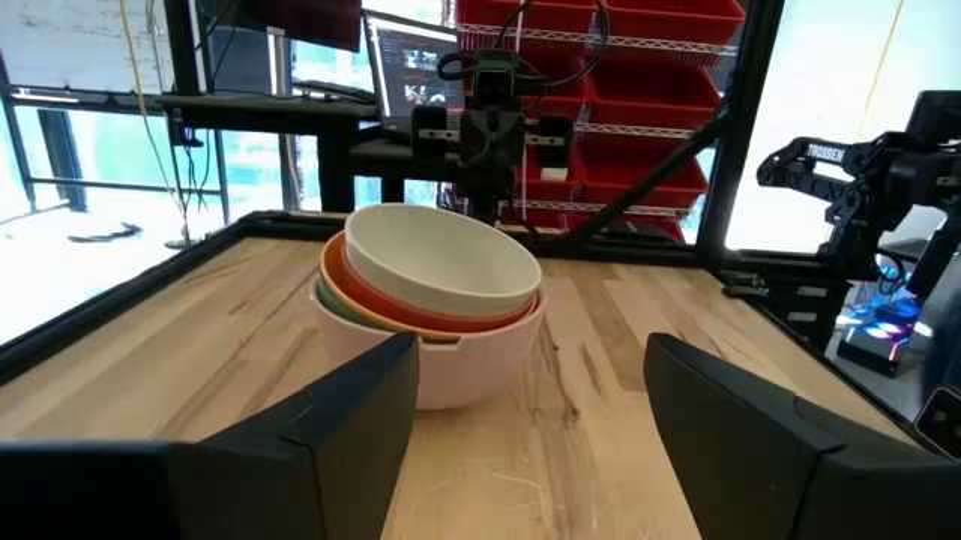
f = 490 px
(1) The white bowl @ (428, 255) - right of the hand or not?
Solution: No.
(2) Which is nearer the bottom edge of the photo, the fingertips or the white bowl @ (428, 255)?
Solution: The fingertips.
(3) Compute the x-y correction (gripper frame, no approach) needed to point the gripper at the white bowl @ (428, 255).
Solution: 5.9 centimeters to the left, then 7.0 centimeters down.
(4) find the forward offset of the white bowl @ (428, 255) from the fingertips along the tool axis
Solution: 29.6 centimeters.
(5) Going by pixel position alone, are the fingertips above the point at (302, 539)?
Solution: Yes.
